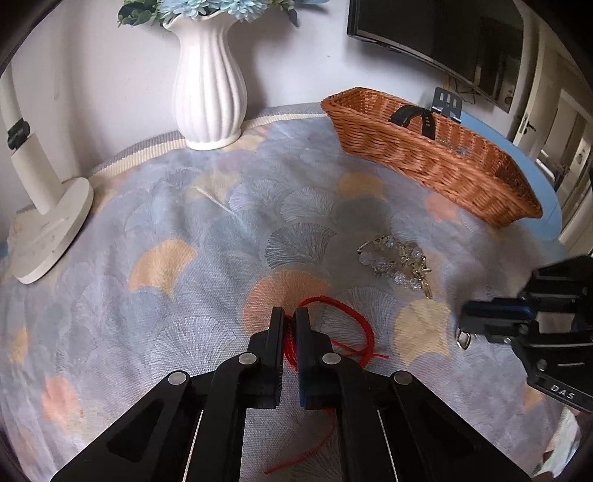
Give an estimate of the distance between the point at (x=106, y=346) and the point at (x=142, y=260). I need it in cm. Round it. Use a full sentence.

The distance separating the point at (x=106, y=346) and the point at (x=142, y=260) is roughly 7 cm.

Depth to the point at (x=421, y=211), please. I need it in cm. Round it. Use a full sentence.

Looking through the camera, the point at (x=421, y=211) is about 20 cm away.

Is the point at (x=142, y=260) less than 20 cm out from the lens? Return a boolean.

True

Of the point at (x=106, y=346) and the point at (x=258, y=168), is the latter farther from the camera? Return a boolean.

True

Which sits in front relative to the camera, the point at (x=311, y=156) or the point at (x=483, y=252)? Use a full sentence.

For the point at (x=311, y=156) versus the point at (x=483, y=252), closer to the camera is the point at (x=483, y=252).

